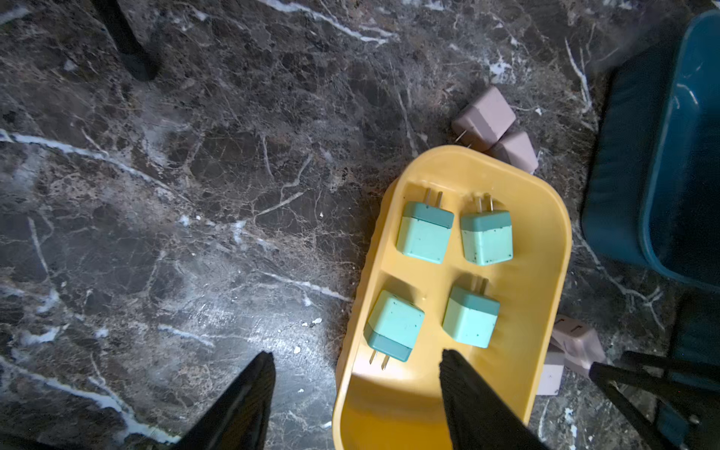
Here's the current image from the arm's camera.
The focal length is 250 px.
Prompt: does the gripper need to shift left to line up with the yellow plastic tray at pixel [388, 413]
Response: No.

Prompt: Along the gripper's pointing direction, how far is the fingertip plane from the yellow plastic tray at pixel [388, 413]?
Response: Approx. 0.077 metres.

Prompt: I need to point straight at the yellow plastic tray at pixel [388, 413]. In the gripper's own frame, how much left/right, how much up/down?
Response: Right: 0.032 metres, down: 0.179 metres.

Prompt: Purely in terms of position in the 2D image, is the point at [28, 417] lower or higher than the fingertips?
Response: Lower.

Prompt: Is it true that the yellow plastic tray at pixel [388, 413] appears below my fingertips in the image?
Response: Yes.

